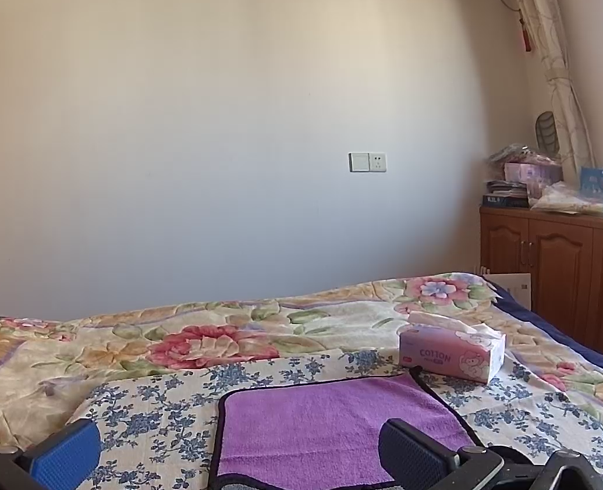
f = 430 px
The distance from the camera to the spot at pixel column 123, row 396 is 0.58 m.
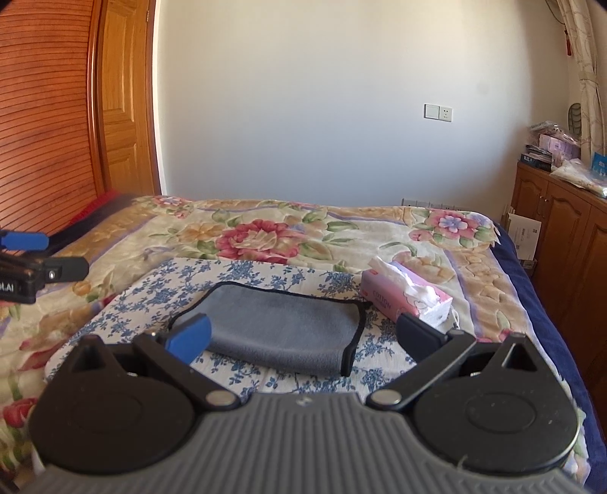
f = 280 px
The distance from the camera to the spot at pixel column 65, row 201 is 0.74 m.
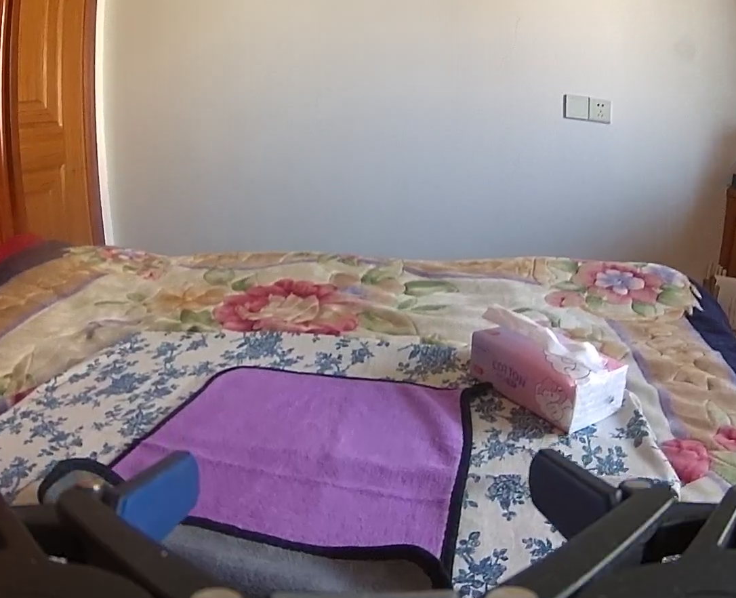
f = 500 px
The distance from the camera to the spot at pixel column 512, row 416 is 0.48 m.
